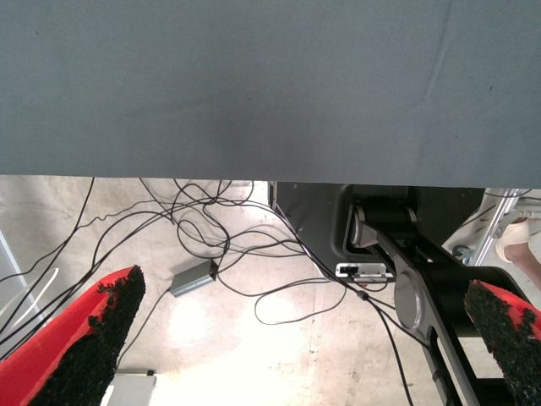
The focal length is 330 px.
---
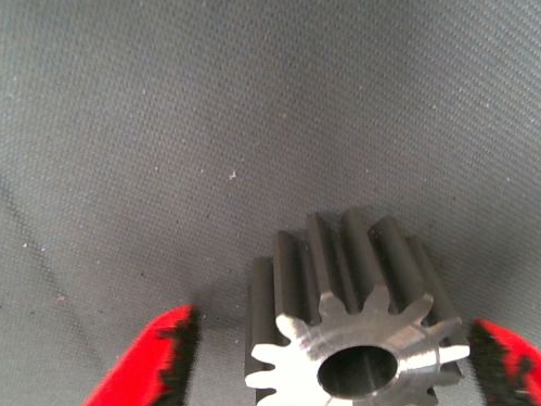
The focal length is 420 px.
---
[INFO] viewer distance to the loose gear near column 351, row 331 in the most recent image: 72 mm.
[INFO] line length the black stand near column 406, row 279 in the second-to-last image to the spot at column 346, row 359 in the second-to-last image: 1526 mm.
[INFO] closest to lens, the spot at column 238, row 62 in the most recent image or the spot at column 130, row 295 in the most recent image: The spot at column 238, row 62 in the most recent image.
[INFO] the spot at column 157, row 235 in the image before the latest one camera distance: 1365 mm.
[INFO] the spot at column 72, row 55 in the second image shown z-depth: 70 mm.
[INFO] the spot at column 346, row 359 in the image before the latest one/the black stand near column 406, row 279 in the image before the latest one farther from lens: The spot at column 346, row 359 in the image before the latest one.
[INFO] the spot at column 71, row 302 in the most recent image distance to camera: 97 mm.
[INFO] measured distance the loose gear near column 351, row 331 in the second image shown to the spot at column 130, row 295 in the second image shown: 52 mm.
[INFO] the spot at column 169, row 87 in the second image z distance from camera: 73 mm.
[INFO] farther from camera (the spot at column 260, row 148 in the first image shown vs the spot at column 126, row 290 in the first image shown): The spot at column 260, row 148 in the first image shown.
